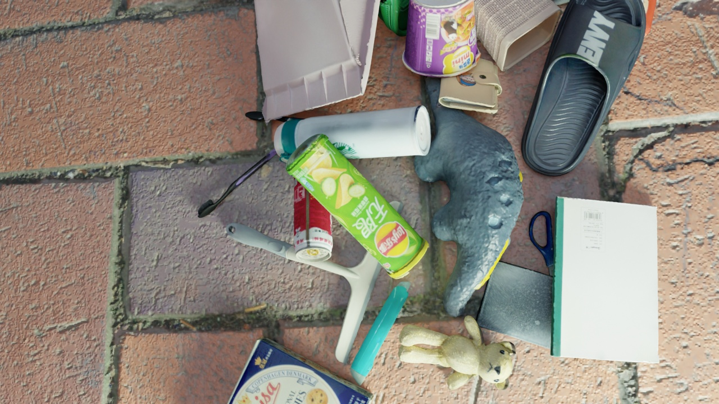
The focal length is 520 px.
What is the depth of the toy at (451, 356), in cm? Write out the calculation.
Edge pixels: (399, 354), (515, 351)
True size across the view ≈ 15.6 cm
Apparent size = √((515 − 399)² + (354 − 351)²) = 116 px
Depth = focal length × true size ÷ apparent size = 520 × 15.6 ÷ 116 = 69.9 cm
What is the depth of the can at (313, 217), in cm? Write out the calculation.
Edge pixels: (299, 183), (302, 260)
True size across the view ≈ 11.0 cm
Apparent size = √((302 − 299)² + (260 − 183)²) = 77 px
Depth = focal length × true size ÷ apparent size = 520 × 11.0 ÷ 77 = 74.3 cm
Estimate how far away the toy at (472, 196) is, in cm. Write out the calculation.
Edge pixels: (424, 80), (471, 297)
True size across the view ≈ 30.9 cm
Apparent size = √((471 − 424)² + (297 − 80)²) = 222 px
Depth = focal length × true size ÷ apparent size = 520 × 30.9 ÷ 222 = 72.4 cm
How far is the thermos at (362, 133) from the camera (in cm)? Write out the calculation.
Edge pixels: (273, 139), (431, 129)
True size across the view ≈ 22.5 cm
Apparent size = √((431 − 273)² + (139 − 129)²) = 158 px
Depth = focal length × true size ÷ apparent size = 520 × 22.5 ÷ 158 = 74.1 cm
